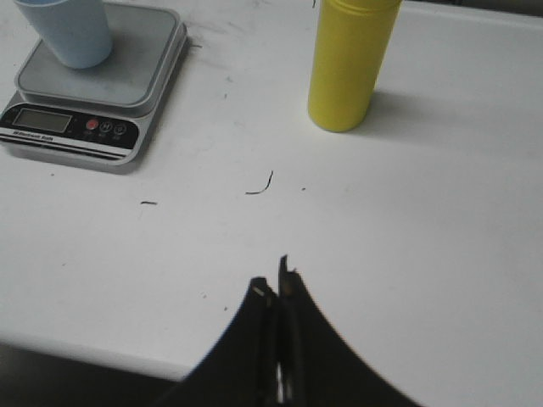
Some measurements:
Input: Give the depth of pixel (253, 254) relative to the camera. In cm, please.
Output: 37.1 centimeters
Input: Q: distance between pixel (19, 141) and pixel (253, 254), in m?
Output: 0.253 meters
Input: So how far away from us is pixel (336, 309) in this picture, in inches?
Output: 13.7 inches
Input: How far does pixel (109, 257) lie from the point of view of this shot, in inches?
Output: 14.6 inches
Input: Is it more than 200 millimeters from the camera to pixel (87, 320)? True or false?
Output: true
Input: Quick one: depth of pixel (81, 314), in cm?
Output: 34.5 centimeters
